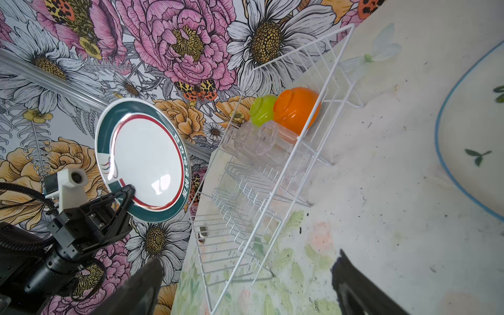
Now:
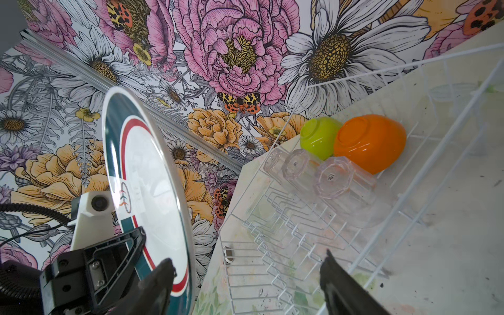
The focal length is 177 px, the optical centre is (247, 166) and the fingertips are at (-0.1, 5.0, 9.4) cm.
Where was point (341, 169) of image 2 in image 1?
[270, 130]
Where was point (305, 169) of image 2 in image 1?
[249, 138]
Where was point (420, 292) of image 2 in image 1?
[328, 210]
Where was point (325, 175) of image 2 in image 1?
[261, 138]
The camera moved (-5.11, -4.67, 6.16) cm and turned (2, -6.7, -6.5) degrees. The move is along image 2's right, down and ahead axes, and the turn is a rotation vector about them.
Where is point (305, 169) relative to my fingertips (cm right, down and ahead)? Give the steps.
In image 1: (249, 138)
Lens distortion: small
With the camera's turn undone = (249, 138) rotated by (-2, 6.7, 6.5) degrees = (273, 146)
Shift in x = 273 − 305 = -32 px
Pixels from centre = 273 − 247 = 26 px
Depth = (focal length × move right − pixels from centre × move ahead) / shift = (177 × (-5.11) − 26 × 6.16) / (-32) = (-904.47 − 160.16) / (-32) = -1064.63 / (-32) = 33.3 cm
Right of the camera ≈ 11.1 cm
Down from the camera ≈ 0.6 cm
From the fingertips = (right, down, depth) − fingertips = (11.1, 0.6, 33.3) − (-0.1, 5.0, 9.4) = (11.2, -4.4, 23.9) cm
If I closed now, would that point be between the fingertips? no
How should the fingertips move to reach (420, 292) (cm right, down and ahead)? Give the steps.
In image 1: (328, 210)
Lens distortion: small
With the camera's turn undone = (328, 210) rotated by (-2, 6.7, 6.5) degrees = (349, 230)
Shift in x = 349 − 420 = -71 px
Pixels from centre = 349 − 247 = 102 px
Depth = (focal length × move right − pixels from centre × move ahead) / shift = (177 × (-5.11) − 102 × 6.16) / (-71) = (-904.47 − 628.32) / (-71) = -1532.79 / (-71) = 21.6 cm
Right of the camera ≈ 21.3 cm
Down from the camera ≈ 14.4 cm
From the fingertips = (right, down, depth) − fingertips = (21.3, 14.4, 21.6) − (-0.1, 5.0, 9.4) = (21.4, 9.4, 12.2) cm
If I closed now, would that point be between the fingertips? no
